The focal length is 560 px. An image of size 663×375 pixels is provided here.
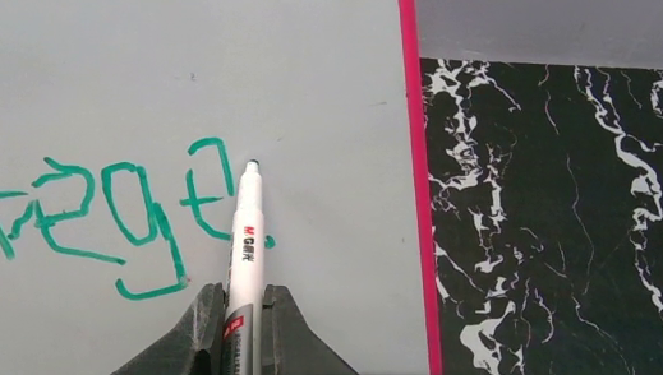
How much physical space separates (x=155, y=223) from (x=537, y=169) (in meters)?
0.360

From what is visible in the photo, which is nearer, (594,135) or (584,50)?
(594,135)

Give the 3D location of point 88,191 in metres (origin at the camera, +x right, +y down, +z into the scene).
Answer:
(-0.083, 0.001, 0.181)

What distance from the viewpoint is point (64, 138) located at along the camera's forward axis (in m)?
0.174

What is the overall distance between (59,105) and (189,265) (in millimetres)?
71

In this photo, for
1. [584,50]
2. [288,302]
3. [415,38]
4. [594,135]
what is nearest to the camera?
[288,302]

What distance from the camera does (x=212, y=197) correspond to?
19.3cm

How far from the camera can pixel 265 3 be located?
0.179 m

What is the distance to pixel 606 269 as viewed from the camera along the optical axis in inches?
16.20

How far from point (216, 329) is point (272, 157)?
0.097 metres

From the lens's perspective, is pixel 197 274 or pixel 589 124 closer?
pixel 197 274

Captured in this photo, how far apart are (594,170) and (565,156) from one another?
0.025m

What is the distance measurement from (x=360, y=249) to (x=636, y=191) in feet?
1.092

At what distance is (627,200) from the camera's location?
17.75 inches

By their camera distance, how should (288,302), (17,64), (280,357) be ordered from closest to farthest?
(280,357) < (288,302) < (17,64)

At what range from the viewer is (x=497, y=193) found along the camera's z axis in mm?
452

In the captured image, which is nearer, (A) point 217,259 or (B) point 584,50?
(A) point 217,259

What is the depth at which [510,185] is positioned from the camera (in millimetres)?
457

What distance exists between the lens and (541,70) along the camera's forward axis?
0.543 m

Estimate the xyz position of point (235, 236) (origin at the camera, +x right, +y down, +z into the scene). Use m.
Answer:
(-0.028, 0.014, 0.158)

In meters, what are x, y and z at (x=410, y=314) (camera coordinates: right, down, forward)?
(0.032, 0.052, 0.228)

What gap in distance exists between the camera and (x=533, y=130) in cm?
49.5

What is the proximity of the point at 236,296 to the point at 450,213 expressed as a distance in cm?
32.4
